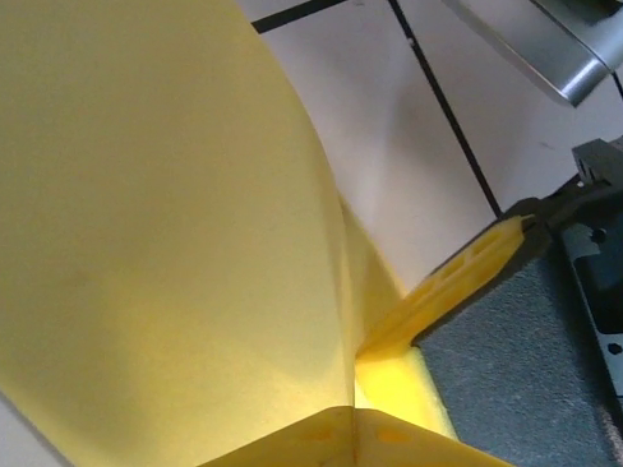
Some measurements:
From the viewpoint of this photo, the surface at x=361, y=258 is 0.16 meters away.
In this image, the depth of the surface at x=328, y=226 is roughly 0.15 meters.
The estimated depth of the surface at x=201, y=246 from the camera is 0.14 meters.
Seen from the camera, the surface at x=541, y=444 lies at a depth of 0.11 meters.
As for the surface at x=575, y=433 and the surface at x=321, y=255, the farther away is the surface at x=321, y=255.
